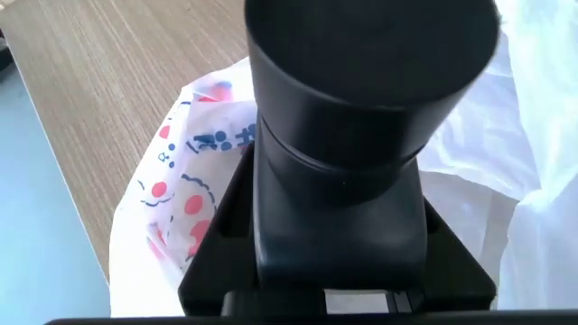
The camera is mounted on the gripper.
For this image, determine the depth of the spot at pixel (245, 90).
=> 8.9 inches
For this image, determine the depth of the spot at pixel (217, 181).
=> 10.0 inches
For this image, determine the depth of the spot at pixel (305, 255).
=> 2.6 inches
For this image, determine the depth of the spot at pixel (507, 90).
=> 6.6 inches
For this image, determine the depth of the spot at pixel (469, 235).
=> 8.1 inches
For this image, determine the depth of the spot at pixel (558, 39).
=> 4.8 inches
